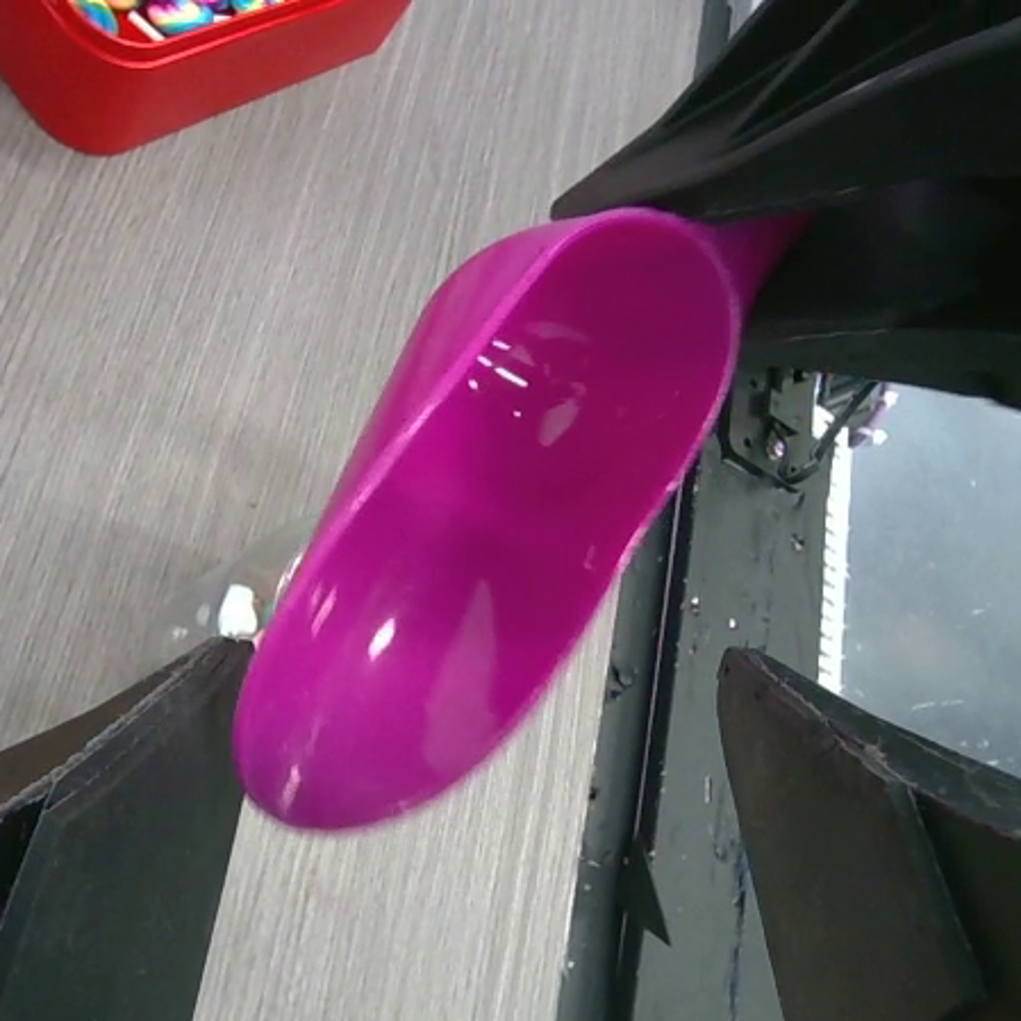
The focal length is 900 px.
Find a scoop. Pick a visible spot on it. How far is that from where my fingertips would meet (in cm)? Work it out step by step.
Where the fingertips would meet: at (484, 660), depth ≈ 14.9 cm
Scoop: at (503, 499), depth ≈ 16.8 cm
Forward = object depth − fingertip depth = 16.8 − 14.9 = 1.9 cm
Right of the fingertips ≈ 0.3 cm
Down from the fingertips ≈ -2.8 cm
Total distance = √(forward² + right² + down²) = √(1.9² + 0.3² + (-2.8)²) = 3.4 cm
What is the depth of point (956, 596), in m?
0.610
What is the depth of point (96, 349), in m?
0.315
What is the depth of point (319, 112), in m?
0.391
